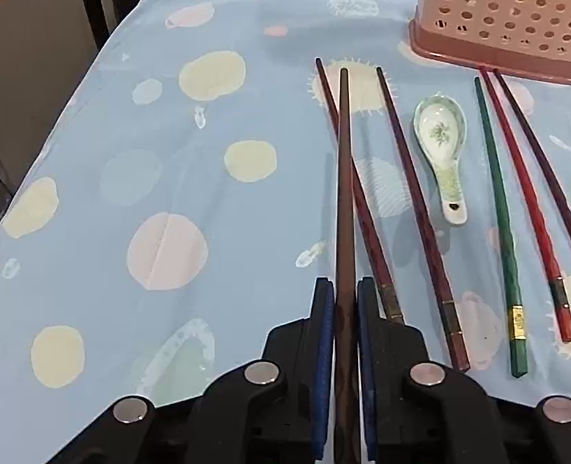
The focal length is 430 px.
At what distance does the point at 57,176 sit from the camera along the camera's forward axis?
0.266 meters

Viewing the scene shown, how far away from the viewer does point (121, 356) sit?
205 millimetres

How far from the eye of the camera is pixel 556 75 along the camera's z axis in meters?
0.317

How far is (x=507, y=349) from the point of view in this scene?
20.6cm

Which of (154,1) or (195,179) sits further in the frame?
(154,1)

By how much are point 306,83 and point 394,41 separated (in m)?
0.104

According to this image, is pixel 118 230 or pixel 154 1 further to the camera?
pixel 154 1

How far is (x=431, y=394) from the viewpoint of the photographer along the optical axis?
2.82 inches

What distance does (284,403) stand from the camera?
0.077 m

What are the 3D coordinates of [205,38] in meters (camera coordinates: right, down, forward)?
(-0.073, -0.164, 0.340)

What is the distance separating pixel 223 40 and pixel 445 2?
188 millimetres

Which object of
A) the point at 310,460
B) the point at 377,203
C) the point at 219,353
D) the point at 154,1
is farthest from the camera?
the point at 154,1

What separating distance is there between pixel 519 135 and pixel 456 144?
0.064m

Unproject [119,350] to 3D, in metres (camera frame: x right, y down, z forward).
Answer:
(-0.087, 0.063, 0.207)

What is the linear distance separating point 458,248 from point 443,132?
90 mm

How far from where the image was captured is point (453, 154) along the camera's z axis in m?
0.267

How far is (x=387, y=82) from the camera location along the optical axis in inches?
12.47

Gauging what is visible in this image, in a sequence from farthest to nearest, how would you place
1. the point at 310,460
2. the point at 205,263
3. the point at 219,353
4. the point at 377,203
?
the point at 377,203 > the point at 205,263 > the point at 219,353 > the point at 310,460

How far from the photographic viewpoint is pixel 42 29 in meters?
0.578

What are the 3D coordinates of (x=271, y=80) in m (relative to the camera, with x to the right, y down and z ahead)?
(-0.012, -0.115, 0.315)

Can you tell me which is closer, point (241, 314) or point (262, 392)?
point (262, 392)

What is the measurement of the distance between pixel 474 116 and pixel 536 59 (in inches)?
3.87
